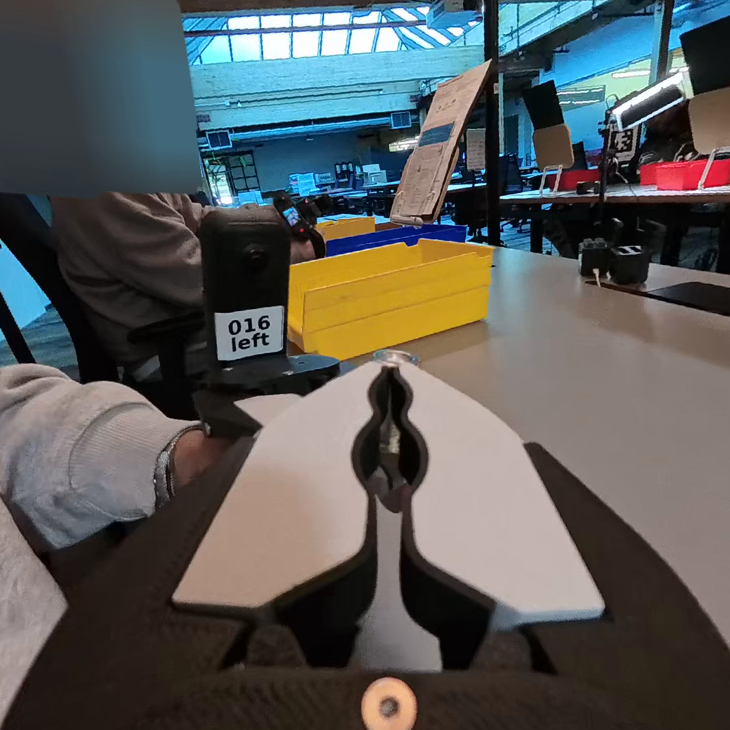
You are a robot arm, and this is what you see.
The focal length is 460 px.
> Taking the spot at pixel (277,708) as the reference, how far behind it is the spot at pixel (557,193) in depth? Give it in m. Roughly is fine.
Approximately 2.71 m.
> Less than 2.2 m between the lens and the spot at pixel (89,256)? True or false?
True.
> Determine the distance from the spot at pixel (560,585) to the spot at pixel (244,387). Give it in m. Roughly is fine.
Approximately 0.19 m.
> Can you tell if the spot at pixel (560,585) is closer to the camera than the spot at pixel (244,387)? True or false?
True.
> Please report the distance between the lens and the spot at pixel (344,680). Give it in m. Roughly is fine.
Approximately 0.05 m.
> Estimate depth: the spot at pixel (728,127). Give it in m. Roughly is fine.
Approximately 1.74 m.
